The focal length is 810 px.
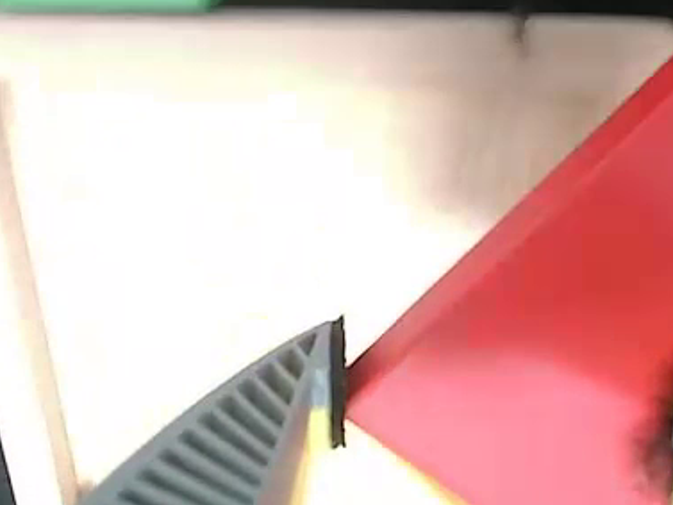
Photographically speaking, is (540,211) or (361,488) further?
(361,488)

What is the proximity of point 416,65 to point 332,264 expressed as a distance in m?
0.041

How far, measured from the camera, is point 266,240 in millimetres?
149

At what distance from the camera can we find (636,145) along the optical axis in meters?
0.098

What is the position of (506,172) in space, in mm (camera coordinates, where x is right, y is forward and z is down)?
(29, 136, -14)

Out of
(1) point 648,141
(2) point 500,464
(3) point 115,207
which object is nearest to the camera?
(1) point 648,141

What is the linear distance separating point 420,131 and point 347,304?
0.037 meters

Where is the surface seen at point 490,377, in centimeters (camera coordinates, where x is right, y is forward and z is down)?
(2.1, 11.3, 1.7)

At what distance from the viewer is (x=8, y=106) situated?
0.145m

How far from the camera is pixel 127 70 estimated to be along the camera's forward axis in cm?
13.8

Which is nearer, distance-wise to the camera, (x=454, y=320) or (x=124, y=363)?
(x=454, y=320)

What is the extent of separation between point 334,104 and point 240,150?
0.062ft

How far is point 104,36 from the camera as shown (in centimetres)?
13.4

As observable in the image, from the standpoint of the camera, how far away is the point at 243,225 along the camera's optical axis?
0.487 feet

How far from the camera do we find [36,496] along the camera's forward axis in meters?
0.177

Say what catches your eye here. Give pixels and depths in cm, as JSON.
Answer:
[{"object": "large red triangle", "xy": [554, 323], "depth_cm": 10.9}, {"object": "square wooden tray", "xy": [199, 216], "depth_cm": 14.9}]

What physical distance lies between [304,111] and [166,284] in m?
0.044

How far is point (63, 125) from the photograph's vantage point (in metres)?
0.145
